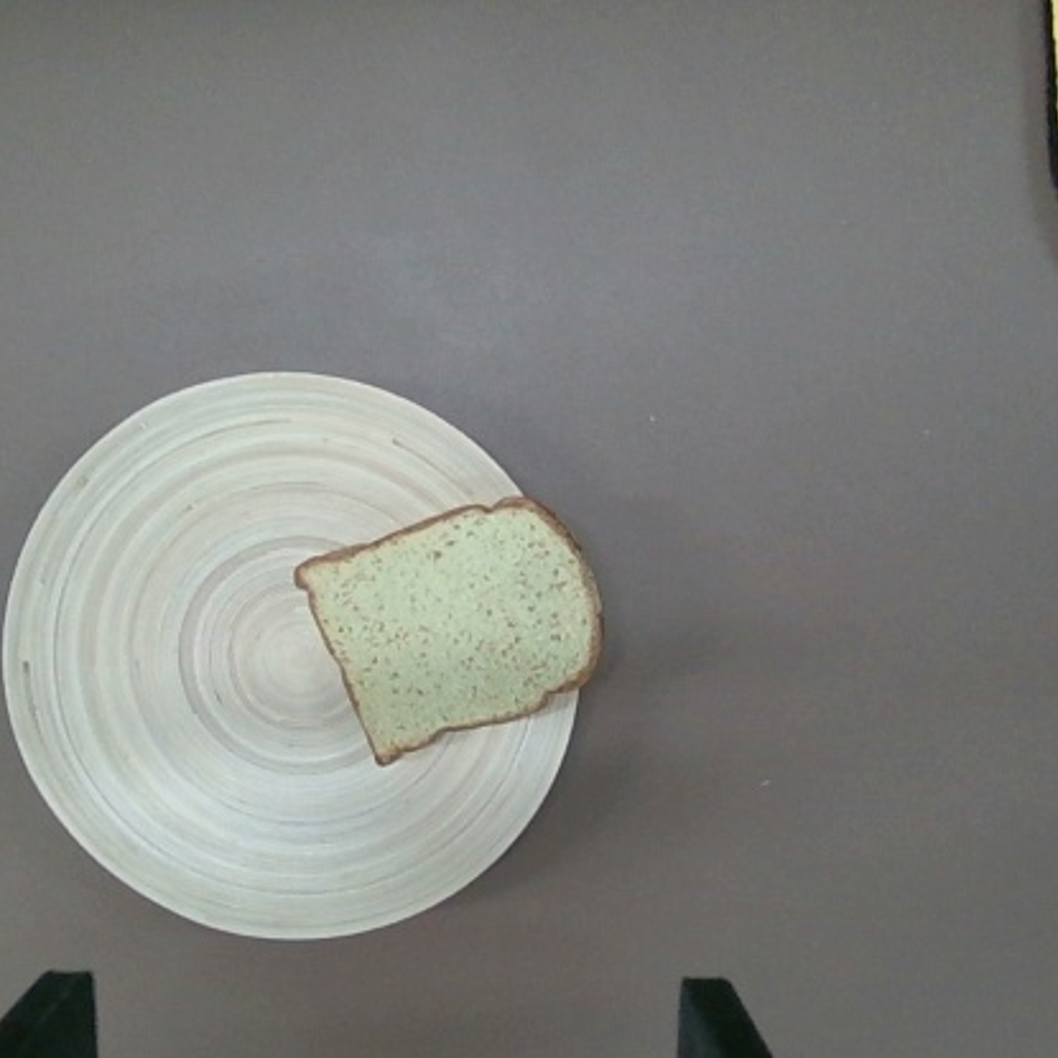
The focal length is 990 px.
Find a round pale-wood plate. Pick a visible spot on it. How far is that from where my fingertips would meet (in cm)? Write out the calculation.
Where the fingertips would meet: pixel (392, 996), depth: about 16.4 cm
Round pale-wood plate: pixel (187, 732), depth: about 53.7 cm
Forward = object depth - fingertip depth = 53.7 - 16.4 = 37.3 cm
Right of the fingertips: about -13.5 cm
Down from the fingertips: about -0.3 cm
Total distance = sqrt(forward^2 + right^2 + down^2) = sqrt(37.3^2 + (-13.5)^2 + (-0.3)^2) = 39.7 cm
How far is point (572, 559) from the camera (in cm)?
47.5
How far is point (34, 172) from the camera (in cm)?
50.7
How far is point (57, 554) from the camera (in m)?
0.503
